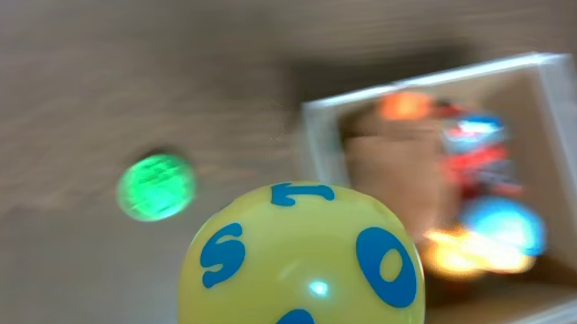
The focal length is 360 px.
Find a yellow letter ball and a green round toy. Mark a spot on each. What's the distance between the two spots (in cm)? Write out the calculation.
Yellow letter ball: at (302, 279), depth ≈ 6.0 cm
Green round toy: at (155, 186), depth ≈ 30.3 cm
Gap in the image plane ≈ 12.0 cm
Depth gap = 30.3 − 6.0 = 24.3 cm
Distance = √(gap in the image plane² + depth gap²) = √(12.0² + 24.3²) = 27.1 cm
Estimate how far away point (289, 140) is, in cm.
34.1
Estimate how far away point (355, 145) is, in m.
0.253
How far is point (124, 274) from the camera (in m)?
0.314
